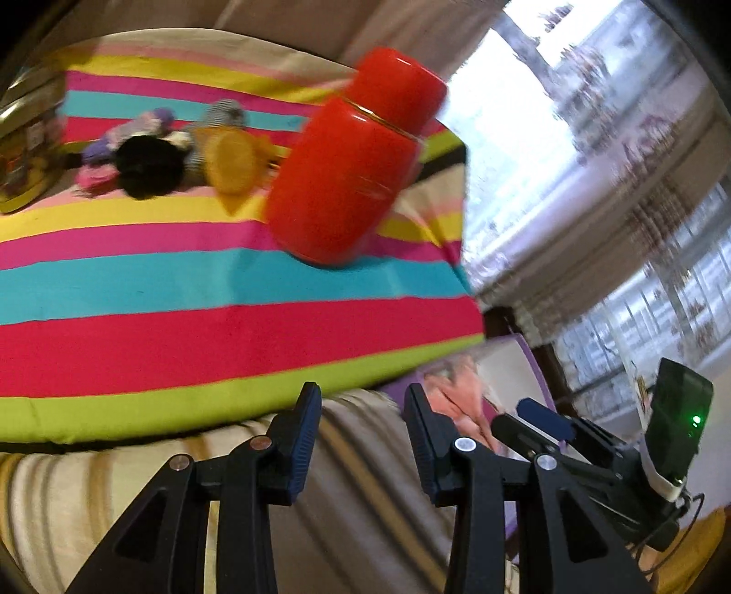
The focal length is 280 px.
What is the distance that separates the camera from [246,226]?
0.919 ft

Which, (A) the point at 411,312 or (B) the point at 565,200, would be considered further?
(B) the point at 565,200

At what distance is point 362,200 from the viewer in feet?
0.79

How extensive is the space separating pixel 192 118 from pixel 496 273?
1226 mm

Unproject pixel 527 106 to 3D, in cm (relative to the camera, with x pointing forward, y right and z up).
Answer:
(60.1, 53.7, 67.3)

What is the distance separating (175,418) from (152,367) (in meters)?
0.04

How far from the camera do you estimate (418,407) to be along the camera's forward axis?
0.330ft

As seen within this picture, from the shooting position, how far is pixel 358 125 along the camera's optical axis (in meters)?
0.19

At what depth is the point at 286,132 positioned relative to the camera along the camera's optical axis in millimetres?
448

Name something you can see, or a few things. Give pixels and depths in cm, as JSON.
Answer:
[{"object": "rainbow-striped tablecloth", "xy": [183, 293], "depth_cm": 21.0}, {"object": "purple-rimmed box", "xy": [532, 366], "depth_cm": 44.0}, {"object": "tall red flask", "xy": [352, 160], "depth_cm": 20.8}, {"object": "pink cloth", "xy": [457, 389], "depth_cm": 34.3}]

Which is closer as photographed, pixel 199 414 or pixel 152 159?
pixel 199 414

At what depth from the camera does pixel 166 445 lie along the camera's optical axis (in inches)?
5.26

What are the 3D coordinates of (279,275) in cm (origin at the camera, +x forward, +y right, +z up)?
(27.3, -8.2, 4.0)

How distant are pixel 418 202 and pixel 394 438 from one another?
415 mm

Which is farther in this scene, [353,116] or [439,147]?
[439,147]

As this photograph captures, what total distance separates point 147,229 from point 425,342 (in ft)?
1.10

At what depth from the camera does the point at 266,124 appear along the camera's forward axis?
0.43 metres

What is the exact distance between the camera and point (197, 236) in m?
0.24
